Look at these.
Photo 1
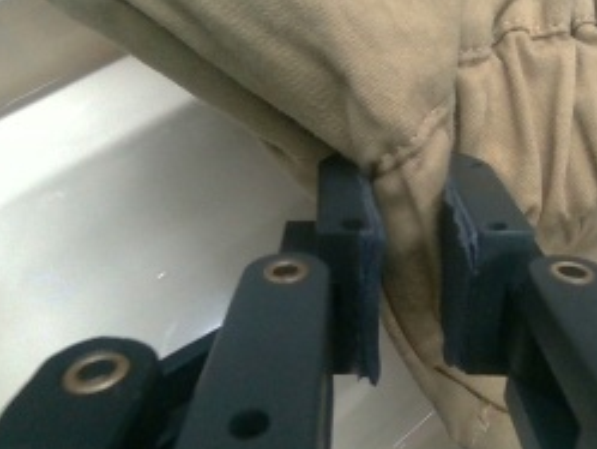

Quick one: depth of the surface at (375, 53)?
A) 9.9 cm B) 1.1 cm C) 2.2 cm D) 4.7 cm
A)

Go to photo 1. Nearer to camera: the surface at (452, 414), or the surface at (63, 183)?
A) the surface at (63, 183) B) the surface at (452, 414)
B)

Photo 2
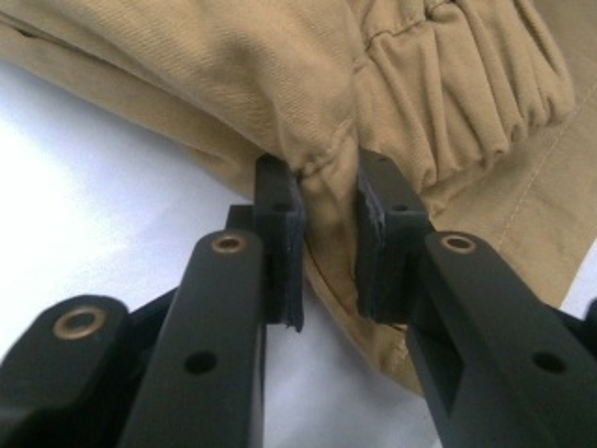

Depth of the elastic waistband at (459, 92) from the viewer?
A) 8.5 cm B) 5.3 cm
A)

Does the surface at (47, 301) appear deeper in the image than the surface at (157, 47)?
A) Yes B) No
A)

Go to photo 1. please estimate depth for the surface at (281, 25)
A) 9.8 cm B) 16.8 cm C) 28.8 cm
A)

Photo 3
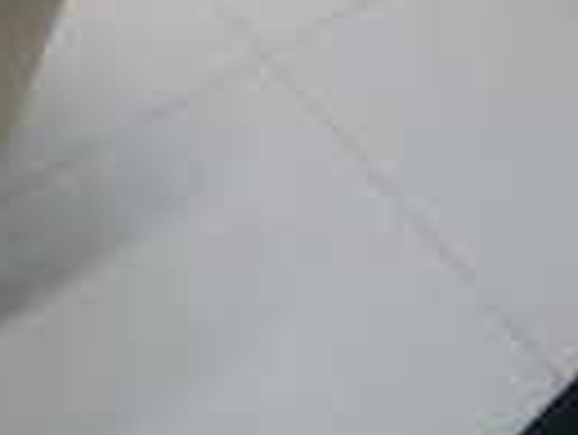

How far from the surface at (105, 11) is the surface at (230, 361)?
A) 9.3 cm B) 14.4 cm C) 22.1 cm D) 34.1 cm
A)

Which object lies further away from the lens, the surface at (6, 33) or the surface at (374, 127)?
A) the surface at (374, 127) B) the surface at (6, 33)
A)

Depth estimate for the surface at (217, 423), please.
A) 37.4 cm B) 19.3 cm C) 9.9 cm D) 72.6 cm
B)

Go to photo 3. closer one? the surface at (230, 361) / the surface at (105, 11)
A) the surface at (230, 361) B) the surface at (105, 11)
A)

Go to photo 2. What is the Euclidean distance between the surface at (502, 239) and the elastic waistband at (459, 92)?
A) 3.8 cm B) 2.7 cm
A)

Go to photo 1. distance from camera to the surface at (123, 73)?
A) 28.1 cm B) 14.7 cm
A)

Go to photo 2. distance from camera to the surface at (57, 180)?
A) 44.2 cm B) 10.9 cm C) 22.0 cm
B)

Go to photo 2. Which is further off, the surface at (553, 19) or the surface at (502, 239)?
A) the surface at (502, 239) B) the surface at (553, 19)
B)

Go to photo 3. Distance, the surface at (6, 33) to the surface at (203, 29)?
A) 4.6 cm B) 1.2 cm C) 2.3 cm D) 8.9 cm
D)

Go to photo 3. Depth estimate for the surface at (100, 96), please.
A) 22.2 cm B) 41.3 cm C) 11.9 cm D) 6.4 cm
A)

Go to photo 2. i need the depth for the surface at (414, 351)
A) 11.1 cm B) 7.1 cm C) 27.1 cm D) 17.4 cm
B)

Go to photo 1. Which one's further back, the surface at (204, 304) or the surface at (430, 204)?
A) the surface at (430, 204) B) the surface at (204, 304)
B)

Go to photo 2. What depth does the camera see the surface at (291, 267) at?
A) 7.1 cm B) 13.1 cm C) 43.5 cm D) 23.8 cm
A)

